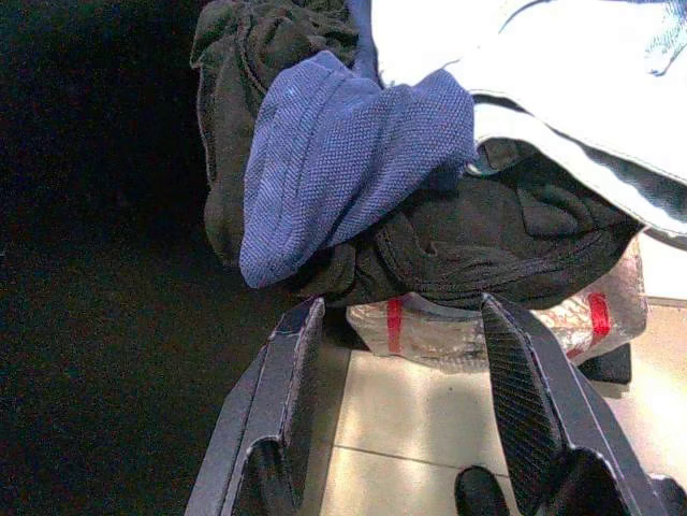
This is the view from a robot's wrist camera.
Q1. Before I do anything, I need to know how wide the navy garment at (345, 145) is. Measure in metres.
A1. 0.081 m

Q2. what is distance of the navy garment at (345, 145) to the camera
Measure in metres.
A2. 0.136 m

